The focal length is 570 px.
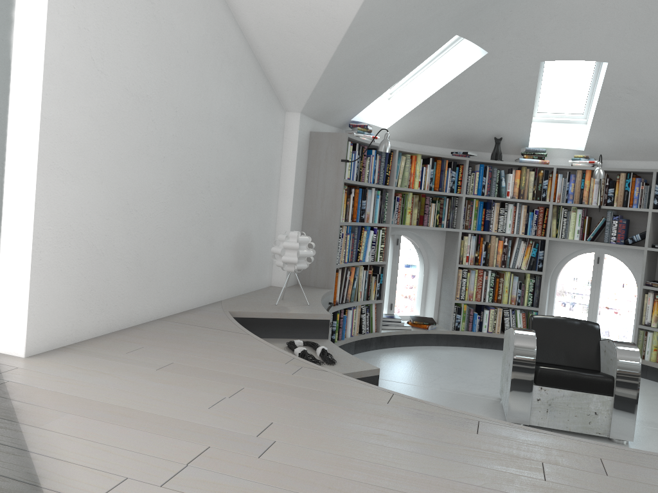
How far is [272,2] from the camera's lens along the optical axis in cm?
358

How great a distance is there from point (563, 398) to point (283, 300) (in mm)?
2062

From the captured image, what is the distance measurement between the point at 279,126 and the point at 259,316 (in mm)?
1712

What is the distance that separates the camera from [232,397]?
2.12 metres

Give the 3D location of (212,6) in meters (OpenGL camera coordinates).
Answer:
(-0.72, 1.37, -3.50)

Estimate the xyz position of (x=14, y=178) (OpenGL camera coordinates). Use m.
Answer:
(-1.30, 0.21, -2.36)

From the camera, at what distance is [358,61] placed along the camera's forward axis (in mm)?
4273

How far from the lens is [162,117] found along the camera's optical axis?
3122mm

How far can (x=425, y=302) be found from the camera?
664 centimetres

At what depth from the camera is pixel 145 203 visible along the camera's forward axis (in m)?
3.05

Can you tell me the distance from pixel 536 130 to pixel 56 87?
524cm

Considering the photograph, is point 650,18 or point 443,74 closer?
point 650,18

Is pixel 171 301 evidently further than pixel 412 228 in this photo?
No

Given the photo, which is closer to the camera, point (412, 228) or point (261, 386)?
point (261, 386)

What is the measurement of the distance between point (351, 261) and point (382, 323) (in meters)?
1.04

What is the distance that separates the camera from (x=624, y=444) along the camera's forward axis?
3.84m

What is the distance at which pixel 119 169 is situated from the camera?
111 inches

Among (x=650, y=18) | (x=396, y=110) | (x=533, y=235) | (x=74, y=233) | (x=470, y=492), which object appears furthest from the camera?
(x=533, y=235)

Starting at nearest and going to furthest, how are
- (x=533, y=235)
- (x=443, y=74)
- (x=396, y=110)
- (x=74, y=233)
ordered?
(x=74, y=233) → (x=443, y=74) → (x=396, y=110) → (x=533, y=235)

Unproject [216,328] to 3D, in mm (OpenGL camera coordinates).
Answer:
(-627, -551, -3169)

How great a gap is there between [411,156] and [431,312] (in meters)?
1.85

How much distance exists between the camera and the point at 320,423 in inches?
76.6

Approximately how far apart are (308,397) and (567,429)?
252cm
